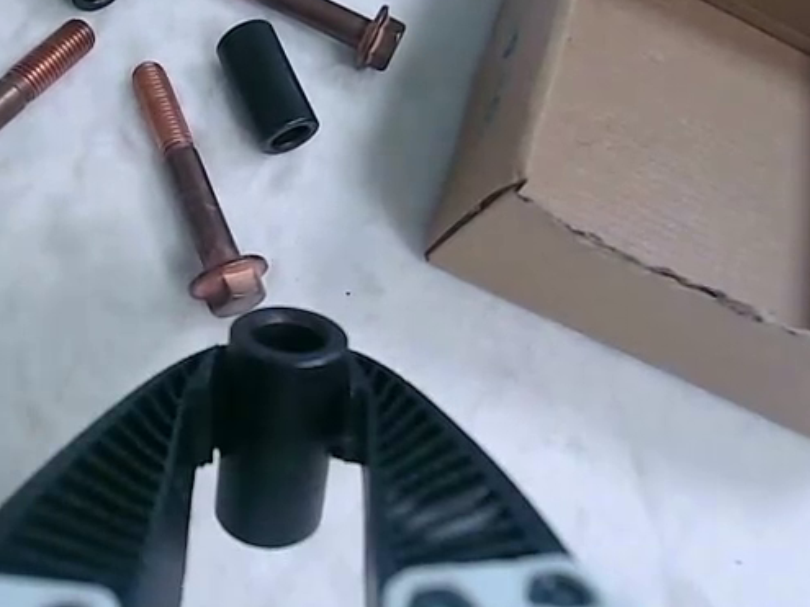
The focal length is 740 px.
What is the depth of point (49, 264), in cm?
18.6
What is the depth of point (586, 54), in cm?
25.4
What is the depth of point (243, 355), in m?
0.12
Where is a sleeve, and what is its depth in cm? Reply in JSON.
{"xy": [269, 84], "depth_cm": 20.3}
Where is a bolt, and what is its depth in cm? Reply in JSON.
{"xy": [197, 188], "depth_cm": 19.4}
